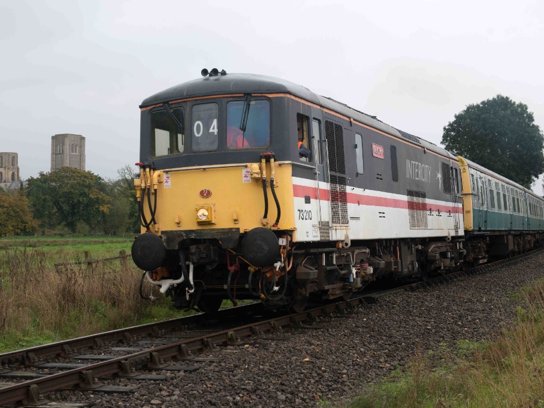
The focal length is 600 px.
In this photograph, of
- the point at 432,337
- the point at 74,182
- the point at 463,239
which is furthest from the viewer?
the point at 74,182

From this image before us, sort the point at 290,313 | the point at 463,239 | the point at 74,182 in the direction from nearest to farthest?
the point at 290,313
the point at 463,239
the point at 74,182

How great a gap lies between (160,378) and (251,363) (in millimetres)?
1104

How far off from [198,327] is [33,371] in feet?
10.2

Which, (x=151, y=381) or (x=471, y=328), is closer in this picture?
(x=151, y=381)

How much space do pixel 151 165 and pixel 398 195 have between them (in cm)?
601

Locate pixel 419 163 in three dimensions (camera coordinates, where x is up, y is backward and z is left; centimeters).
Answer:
(99, -1491, -363)

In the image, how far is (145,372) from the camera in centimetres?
632

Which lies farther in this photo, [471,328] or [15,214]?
[15,214]

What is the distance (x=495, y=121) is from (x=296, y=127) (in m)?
47.0

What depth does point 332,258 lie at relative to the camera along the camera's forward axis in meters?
9.94

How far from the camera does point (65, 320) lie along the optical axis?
378 inches

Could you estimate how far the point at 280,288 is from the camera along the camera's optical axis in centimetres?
915

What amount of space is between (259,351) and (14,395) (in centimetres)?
299

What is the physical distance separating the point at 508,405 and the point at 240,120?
5.58m

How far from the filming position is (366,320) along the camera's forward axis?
9.74 meters

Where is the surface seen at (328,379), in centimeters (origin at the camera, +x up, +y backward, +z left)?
(-179, -616, -58)

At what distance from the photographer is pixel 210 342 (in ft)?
24.7

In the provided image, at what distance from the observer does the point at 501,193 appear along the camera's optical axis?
2456 centimetres

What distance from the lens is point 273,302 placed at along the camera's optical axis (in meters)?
9.19

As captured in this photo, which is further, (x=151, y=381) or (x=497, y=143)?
(x=497, y=143)

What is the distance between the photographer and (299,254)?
362 inches

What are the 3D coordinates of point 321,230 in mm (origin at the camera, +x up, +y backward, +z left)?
(-420, -9406, -769)
